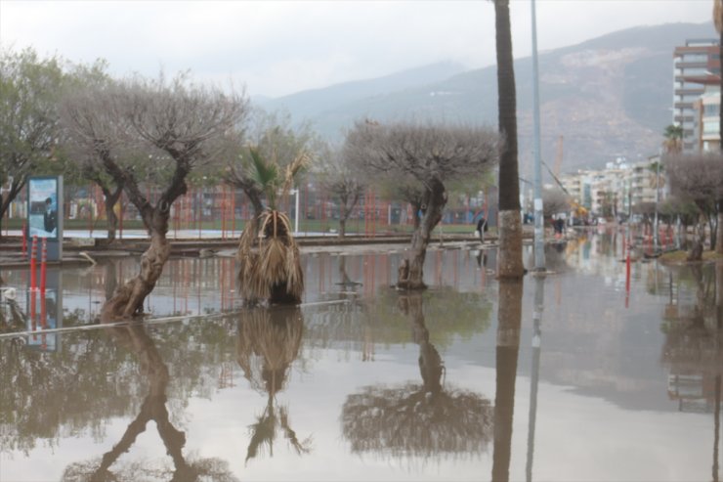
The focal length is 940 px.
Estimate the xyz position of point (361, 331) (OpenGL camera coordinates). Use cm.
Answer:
(-1, -131, -1356)

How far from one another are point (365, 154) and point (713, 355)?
11.4 metres

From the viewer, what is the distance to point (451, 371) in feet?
33.7

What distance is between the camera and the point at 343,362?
1088 centimetres

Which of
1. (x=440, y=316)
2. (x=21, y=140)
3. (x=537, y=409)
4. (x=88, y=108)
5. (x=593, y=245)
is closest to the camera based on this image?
(x=537, y=409)

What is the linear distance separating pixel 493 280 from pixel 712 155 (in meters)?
17.3

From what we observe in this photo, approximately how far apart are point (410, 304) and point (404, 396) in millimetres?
8613

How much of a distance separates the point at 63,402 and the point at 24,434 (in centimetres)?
119

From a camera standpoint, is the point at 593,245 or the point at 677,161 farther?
the point at 593,245

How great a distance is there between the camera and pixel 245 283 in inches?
643

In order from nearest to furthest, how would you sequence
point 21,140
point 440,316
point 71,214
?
1. point 440,316
2. point 21,140
3. point 71,214

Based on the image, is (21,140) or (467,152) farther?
(21,140)

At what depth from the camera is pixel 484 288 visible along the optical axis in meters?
21.3

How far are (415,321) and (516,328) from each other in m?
1.77

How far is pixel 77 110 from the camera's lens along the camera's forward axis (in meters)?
19.1

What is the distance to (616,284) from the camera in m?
22.7

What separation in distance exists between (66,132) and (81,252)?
631cm

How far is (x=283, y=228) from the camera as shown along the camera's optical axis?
16531 millimetres

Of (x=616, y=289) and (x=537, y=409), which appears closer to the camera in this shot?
(x=537, y=409)

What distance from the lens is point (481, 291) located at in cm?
2052

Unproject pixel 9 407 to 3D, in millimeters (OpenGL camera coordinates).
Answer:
(-3107, -1465, -8328)

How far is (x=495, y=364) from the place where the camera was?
10656mm

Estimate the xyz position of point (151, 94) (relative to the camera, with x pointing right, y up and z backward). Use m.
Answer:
(-3.78, 2.64, -17.02)
